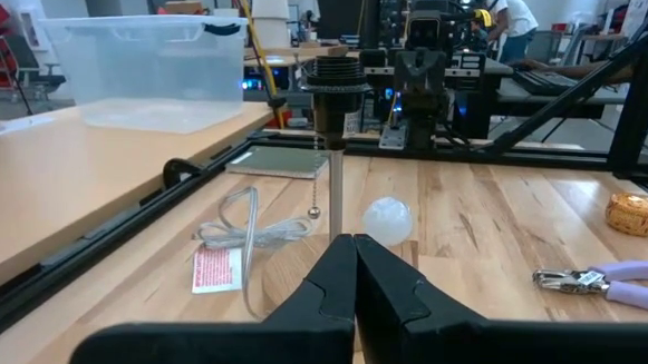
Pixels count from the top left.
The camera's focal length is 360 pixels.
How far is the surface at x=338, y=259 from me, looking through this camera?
8.4 cm
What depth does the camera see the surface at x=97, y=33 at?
83.3 cm
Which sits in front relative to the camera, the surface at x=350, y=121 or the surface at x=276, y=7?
the surface at x=350, y=121
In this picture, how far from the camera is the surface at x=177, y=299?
34.8 cm
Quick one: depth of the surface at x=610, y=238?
44.4 cm
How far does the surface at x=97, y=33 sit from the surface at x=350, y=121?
83.6 cm
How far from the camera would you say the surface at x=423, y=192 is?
58.3 cm
